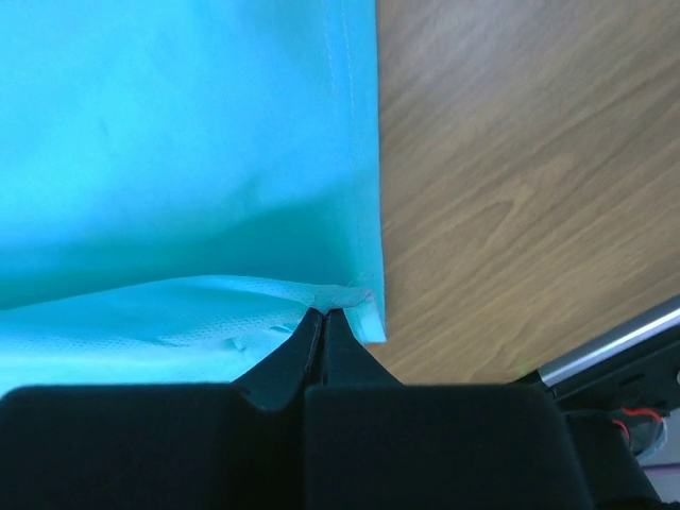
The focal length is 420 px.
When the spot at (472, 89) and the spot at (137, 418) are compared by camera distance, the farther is the spot at (472, 89).
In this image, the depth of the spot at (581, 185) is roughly 180 mm.
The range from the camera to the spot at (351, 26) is 139 mm.
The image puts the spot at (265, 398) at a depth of 71 mm.
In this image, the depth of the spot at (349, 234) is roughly 185 mm.
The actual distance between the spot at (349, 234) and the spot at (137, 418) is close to 155 mm.
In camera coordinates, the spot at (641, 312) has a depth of 229 mm.
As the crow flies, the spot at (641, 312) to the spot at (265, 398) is 239 mm.
